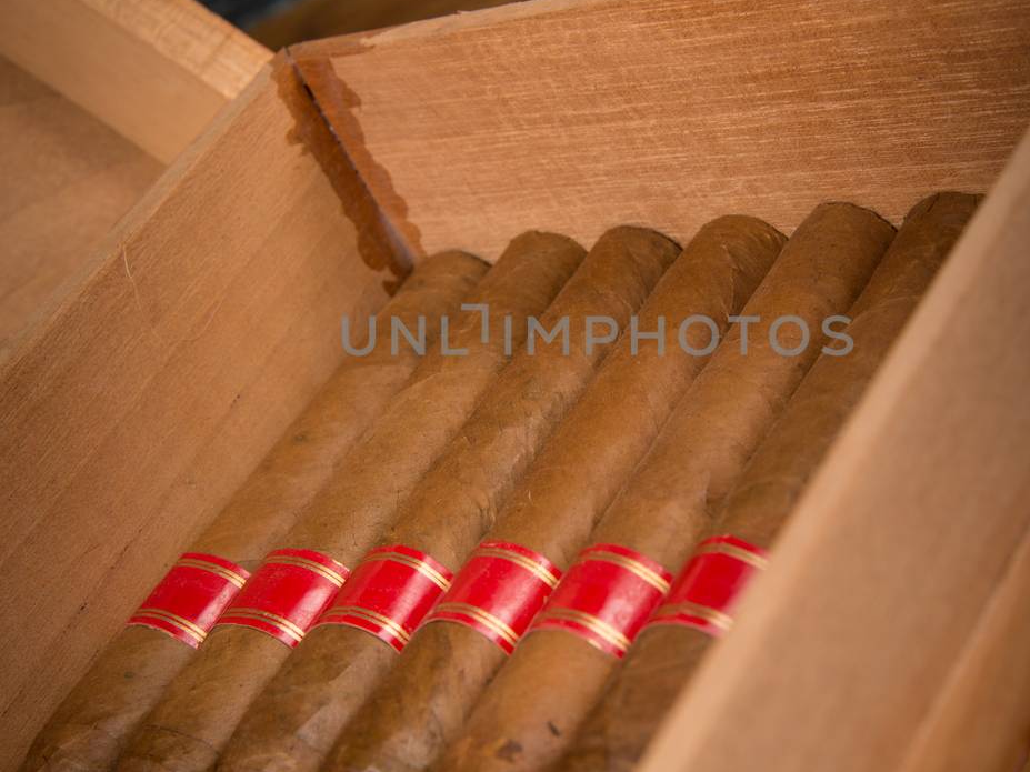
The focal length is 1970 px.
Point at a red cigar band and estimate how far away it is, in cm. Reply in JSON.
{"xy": [498, 592], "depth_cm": 29.0}
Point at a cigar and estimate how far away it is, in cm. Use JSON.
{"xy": [748, 524], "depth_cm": 26.9}
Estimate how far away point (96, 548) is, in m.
0.328
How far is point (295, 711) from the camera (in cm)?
28.9
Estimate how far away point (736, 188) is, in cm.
32.8
